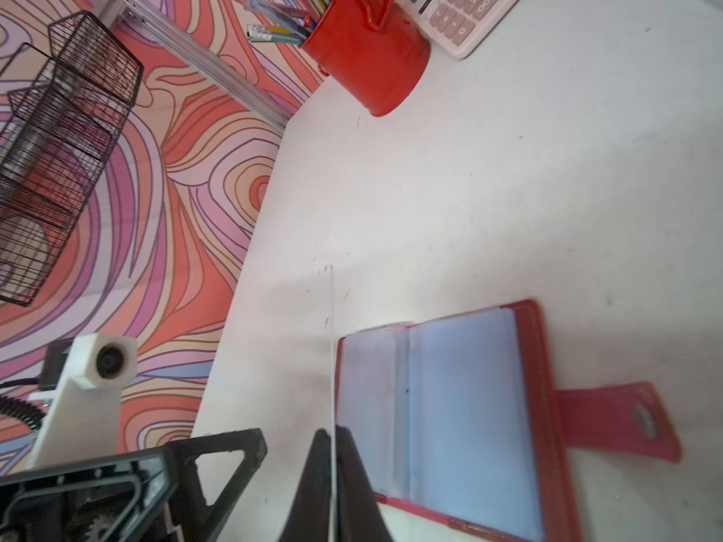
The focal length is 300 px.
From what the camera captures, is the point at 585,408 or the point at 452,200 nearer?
the point at 585,408

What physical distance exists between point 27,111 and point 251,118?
15.55 inches

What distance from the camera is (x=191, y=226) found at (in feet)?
1.899

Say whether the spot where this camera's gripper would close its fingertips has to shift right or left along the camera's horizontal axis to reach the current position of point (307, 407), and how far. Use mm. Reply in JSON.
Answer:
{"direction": "left", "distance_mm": 41}

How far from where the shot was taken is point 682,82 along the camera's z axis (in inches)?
6.42

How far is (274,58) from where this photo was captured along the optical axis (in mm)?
621

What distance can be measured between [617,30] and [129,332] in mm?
668

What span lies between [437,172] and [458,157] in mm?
20

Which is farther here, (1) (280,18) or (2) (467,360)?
(1) (280,18)

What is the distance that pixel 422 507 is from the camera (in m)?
0.170

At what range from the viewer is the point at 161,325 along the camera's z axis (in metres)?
0.521

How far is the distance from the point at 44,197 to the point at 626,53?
679 millimetres

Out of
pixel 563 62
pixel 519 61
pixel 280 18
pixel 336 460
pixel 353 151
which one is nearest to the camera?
pixel 336 460

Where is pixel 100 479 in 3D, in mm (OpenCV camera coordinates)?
(-108, 81, 114)

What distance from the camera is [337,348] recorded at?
276 millimetres

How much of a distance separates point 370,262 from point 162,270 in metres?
0.454

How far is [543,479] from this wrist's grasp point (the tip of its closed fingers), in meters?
0.101

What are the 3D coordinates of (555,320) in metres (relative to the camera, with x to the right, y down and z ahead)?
(0.095, 0.023, 0.163)

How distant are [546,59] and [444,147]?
0.081 meters

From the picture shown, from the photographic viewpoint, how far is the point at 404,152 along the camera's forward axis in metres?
0.312

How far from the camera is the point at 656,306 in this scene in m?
0.139

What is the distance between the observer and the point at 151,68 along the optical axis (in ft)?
1.868

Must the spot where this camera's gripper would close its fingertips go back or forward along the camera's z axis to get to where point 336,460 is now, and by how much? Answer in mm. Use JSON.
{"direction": "back", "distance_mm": 17}

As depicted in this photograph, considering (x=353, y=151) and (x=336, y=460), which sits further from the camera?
(x=353, y=151)

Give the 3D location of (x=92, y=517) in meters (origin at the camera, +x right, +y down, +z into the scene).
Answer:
(-0.139, 0.120, 0.142)

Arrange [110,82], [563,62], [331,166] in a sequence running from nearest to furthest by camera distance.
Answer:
[563,62] < [331,166] < [110,82]

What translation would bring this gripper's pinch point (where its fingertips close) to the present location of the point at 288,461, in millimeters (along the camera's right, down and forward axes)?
(-56, 114, 181)
